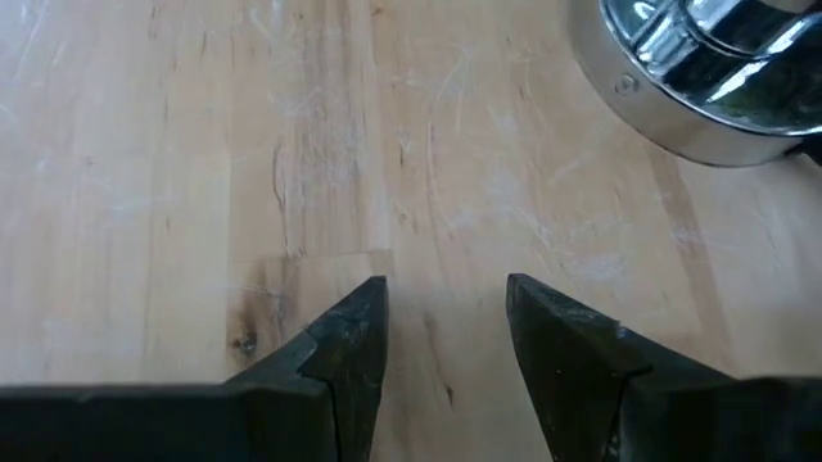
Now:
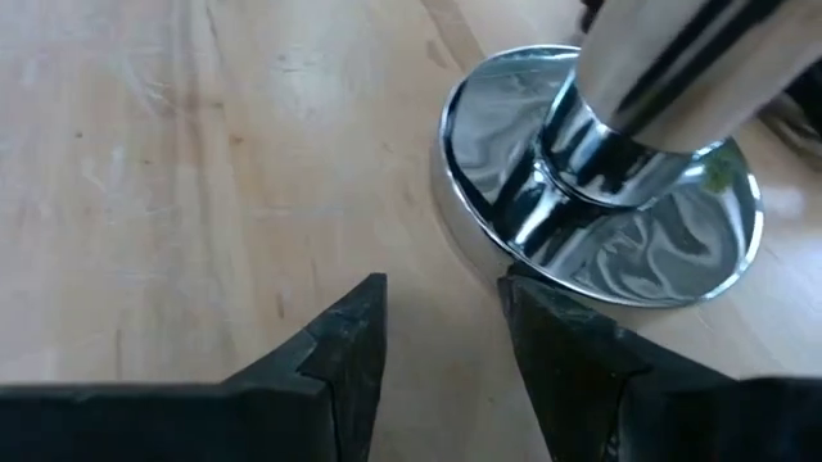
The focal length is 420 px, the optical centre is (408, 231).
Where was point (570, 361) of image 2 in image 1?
on the gripper
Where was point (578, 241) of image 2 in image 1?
moved
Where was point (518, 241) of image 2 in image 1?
moved
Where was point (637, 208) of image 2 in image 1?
moved
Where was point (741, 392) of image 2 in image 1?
on the gripper
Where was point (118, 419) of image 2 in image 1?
on the gripper
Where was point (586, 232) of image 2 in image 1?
moved
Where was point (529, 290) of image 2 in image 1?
on the gripper
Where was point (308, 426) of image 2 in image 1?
on the gripper
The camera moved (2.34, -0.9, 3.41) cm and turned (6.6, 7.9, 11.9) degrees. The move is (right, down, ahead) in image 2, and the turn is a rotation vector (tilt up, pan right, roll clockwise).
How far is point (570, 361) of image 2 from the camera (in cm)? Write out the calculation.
Match in image 1: it moves with the camera, so can't triangulate
Depth by eye ≈ 7.3 cm
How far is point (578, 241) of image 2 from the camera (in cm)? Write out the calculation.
Match in image 1: it moved, so can't triangulate
Depth by eye ≈ 11.1 cm
